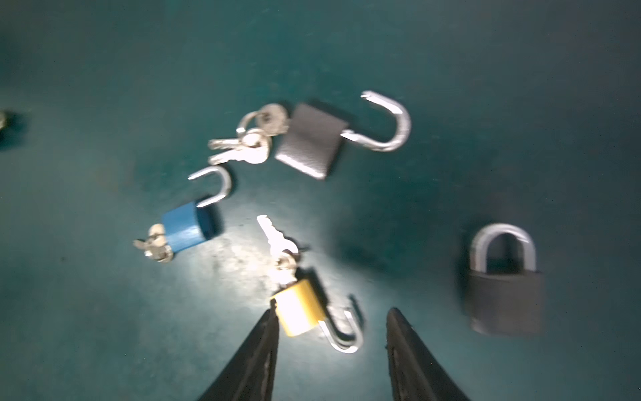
If something struck the small blue padlock near (189, 226) on its right as seen in the photo, would the small blue padlock near (189, 226) move toward the edge or the middle of the frame? The edge.
After a 180-degree roll of the camera about its lens axis, is the shut black padlock near (504, 298) pictured to the right or left of the small blue padlock near (189, 226)? Left.
Seen from the camera, which direction should I sweep my arm to get from the grey padlock near (311, 139) over to the shut black padlock near (504, 298): right or left? Right.
Scanning the photo from top to bottom, which of the grey padlock near (311, 139) or the small blue padlock near (189, 226) would you reach last? The small blue padlock.
